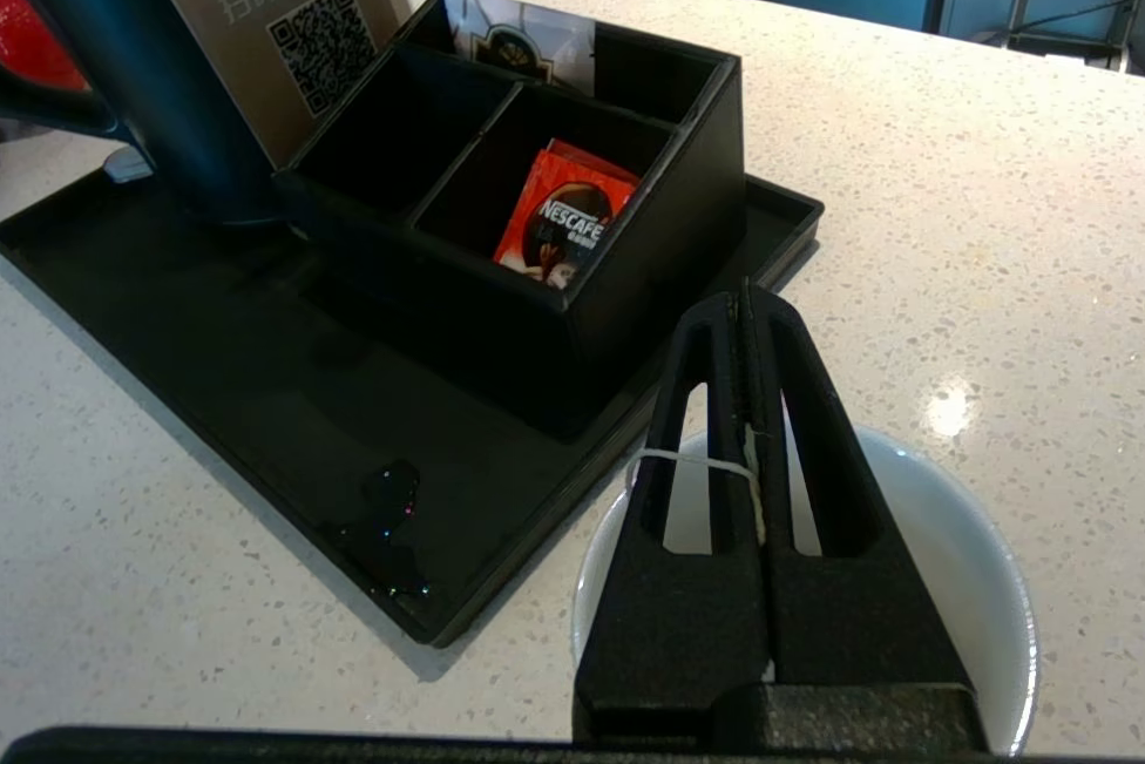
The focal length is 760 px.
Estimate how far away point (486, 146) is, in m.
0.30
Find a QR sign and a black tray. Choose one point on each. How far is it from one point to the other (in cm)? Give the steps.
QR sign: at (322, 34), depth ≈ 34.0 cm
Black tray: at (420, 484), depth ≈ 28.8 cm
Offset across the image ≈ 20.4 cm
Depth offset = 34.0 - 28.8 = 5.2 cm
Straight-line distance = √(offset across the image² + depth offset²) = √(20.4² + 5.2²) = 21.1 cm
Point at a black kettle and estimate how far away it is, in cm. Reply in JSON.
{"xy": [160, 105], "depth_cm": 33.9}
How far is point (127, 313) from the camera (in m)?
0.36
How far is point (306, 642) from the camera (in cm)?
25.5
